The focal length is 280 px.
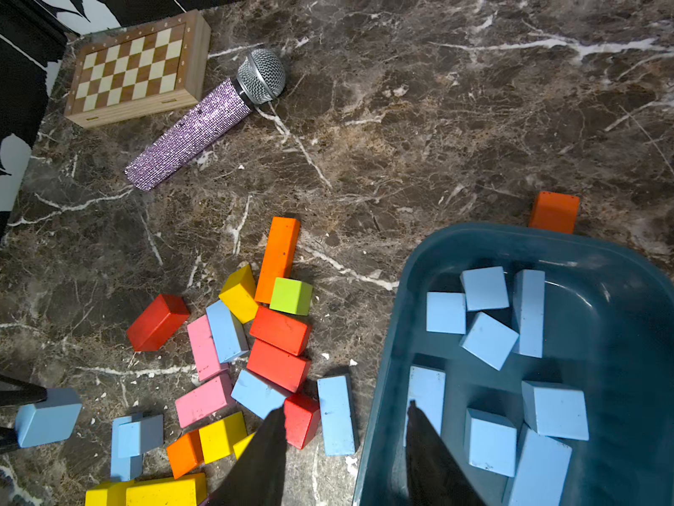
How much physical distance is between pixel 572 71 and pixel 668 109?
81mm

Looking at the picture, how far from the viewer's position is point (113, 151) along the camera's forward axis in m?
0.450

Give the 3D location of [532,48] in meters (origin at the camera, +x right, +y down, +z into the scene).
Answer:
(0.198, -0.192, 0.287)

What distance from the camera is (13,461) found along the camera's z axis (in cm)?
37.3

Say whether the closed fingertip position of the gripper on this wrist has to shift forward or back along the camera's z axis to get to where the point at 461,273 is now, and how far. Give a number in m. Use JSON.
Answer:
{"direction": "forward", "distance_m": 0.142}

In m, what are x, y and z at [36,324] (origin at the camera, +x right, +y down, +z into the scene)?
(-0.436, 0.097, 0.417)

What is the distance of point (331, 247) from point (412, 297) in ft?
0.347

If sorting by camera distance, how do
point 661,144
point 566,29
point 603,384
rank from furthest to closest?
point 566,29, point 661,144, point 603,384

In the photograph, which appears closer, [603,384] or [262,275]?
[603,384]

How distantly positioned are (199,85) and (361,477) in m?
0.477

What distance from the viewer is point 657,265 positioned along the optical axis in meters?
0.217

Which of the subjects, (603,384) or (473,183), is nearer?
(603,384)

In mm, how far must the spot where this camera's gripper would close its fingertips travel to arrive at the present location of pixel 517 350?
178

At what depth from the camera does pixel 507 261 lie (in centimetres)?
23.8

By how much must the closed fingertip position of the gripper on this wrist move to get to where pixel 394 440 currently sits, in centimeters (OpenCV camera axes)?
(4.7, 9.8, 14.5)

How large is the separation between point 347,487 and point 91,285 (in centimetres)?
41.4

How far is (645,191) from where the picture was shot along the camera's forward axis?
23.1 cm

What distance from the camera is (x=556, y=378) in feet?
0.718

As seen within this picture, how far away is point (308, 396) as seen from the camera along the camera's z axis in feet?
0.900

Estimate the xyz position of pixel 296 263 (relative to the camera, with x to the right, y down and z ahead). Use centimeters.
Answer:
(-4.4, 1.1, 31.2)

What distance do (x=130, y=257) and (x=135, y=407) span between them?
17.8 cm

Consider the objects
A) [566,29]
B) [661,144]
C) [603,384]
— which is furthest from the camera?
[566,29]

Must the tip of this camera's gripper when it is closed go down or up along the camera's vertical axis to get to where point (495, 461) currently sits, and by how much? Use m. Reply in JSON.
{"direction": "down", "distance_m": 0.085}

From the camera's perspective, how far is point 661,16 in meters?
0.257

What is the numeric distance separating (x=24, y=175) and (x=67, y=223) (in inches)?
6.62

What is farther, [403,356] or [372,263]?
[372,263]

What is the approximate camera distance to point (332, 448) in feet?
0.806
